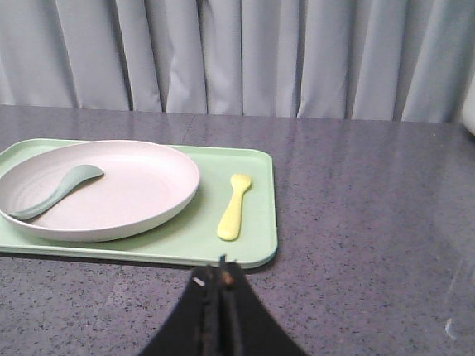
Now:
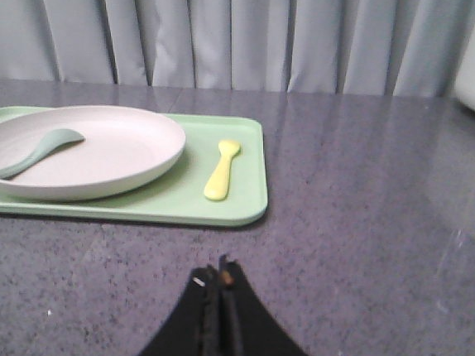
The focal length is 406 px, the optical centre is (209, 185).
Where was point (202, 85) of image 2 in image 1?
[214, 111]
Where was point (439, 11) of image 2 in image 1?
[446, 40]
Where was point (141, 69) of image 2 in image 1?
[155, 96]
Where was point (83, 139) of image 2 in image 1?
[103, 174]
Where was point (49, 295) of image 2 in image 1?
[76, 342]
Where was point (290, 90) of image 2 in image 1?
[299, 117]
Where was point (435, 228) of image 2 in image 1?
[438, 272]
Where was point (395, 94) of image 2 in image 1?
[403, 120]
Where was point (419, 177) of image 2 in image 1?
[425, 214]
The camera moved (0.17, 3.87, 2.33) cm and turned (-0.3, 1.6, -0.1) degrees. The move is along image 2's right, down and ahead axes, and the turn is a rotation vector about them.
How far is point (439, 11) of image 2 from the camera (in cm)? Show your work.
Match in image 1: (446, 40)
Lens distortion: small
Corrected for the turn = (446, 40) rotated by (0.3, -1.6, 0.1) degrees = (432, 40)
Parallax in y = 40 - 11 = 29 px
Pixels from centre = 40 - 185 = -145 px
Depth = (focal length × move down - pixels from centre × move ahead) / parallax = (406 × 3.87 - (-145) × 2.33) / 29 = (1571.22 - (-337.85)) / 29 = 1909.07 / 29 = 65.8 cm
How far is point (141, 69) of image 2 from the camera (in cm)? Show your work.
Match in image 1: (155, 96)
Lens distortion: small
Corrected for the turn = (155, 96) rotated by (0.3, -1.6, 0.1) degrees = (144, 93)
Parallax in y = 93 - 69 = 24 px
Pixels from centre = 93 - 185 = -92 px
Depth = (focal length × move down - pixels from centre × move ahead) / parallax = (406 × 3.87 - (-92) × 2.33) / 24 = (1571.22 - (-214.36)) / 24 = 1785.58 / 24 = 74.4 cm
